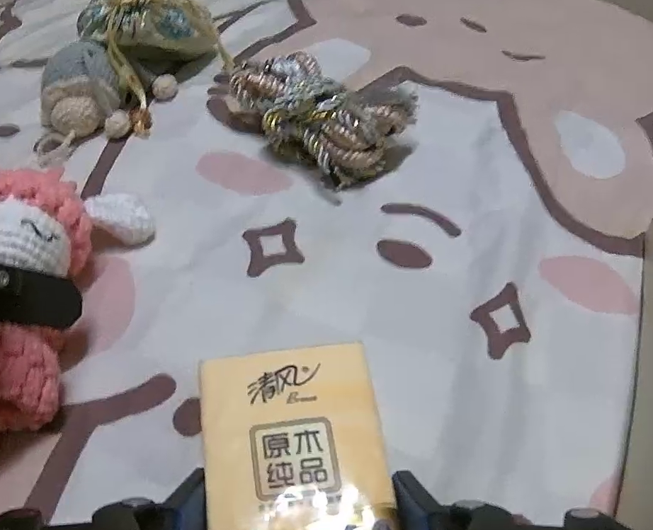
Q1. Guess how far the surface at (399, 53) is from the lens. Report lengths in mm. Roughly is fine. Answer in JSON.
A1. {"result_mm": 331}

Q2. The surface at (548, 318) or the surface at (280, 25): which one is nearer the camera? Answer in JSON.
A2. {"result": "surface at (548, 318)"}

Q3. how far away is the surface at (243, 136) from the camera in this shot
Report lengths in mm. Roughly is fine. Answer in JSON.
A3. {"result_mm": 271}

